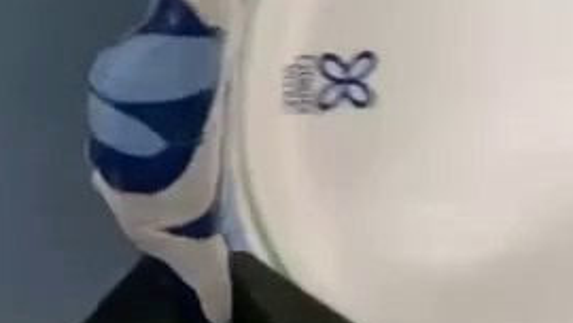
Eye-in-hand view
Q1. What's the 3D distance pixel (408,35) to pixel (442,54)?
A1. 8 mm

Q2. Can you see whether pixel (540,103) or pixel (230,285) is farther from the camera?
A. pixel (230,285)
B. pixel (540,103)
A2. B

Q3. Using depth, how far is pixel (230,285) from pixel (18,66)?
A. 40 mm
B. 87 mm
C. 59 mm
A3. C

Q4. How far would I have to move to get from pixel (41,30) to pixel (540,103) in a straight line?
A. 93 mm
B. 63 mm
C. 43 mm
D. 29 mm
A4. A

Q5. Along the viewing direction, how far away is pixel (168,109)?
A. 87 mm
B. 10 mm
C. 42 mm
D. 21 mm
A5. A

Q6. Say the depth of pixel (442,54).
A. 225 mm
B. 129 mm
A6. B

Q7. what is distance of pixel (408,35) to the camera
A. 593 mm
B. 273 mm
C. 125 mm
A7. C

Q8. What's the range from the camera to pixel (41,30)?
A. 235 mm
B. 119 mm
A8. B

